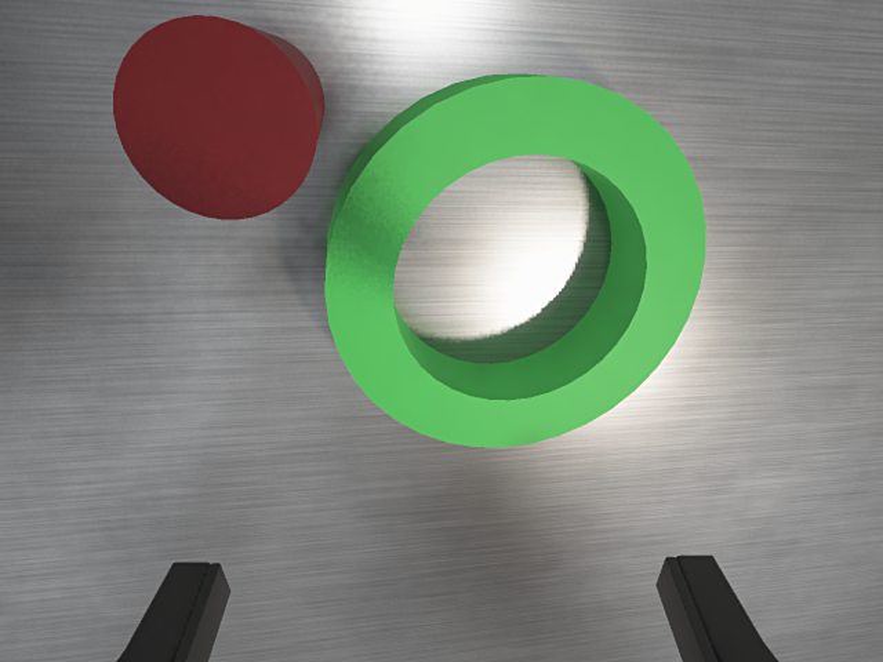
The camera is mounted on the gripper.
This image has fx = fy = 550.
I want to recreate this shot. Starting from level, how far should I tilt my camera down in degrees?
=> 62°
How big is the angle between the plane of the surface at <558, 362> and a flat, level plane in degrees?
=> 90°
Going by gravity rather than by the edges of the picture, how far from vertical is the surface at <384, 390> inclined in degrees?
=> 90°
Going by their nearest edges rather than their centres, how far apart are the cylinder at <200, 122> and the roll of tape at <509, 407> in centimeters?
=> 1.3 cm
